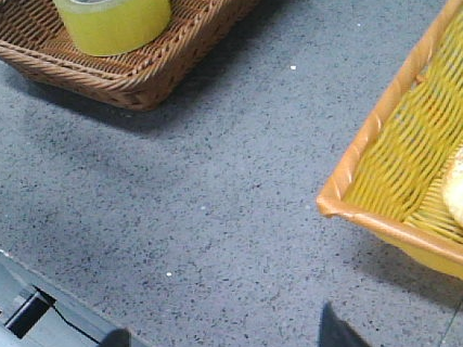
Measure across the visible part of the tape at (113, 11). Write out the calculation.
Actual span ≈ 11.0 cm
Edge pixels: (59, 13), (170, 13)
Span in the image = 170 − 59 = 111 px
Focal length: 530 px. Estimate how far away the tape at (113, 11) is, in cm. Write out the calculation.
Depth = focal length × actual span / span in the image = 530 × 11.0 / 111 = 52.5 cm
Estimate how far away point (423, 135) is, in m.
0.37
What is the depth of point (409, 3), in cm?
52.9
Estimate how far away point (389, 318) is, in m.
0.33
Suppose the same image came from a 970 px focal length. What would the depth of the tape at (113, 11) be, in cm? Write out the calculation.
Depth = focal length × actual span / span in the image = 970 × 11.0 / 111 = 96.1 cm
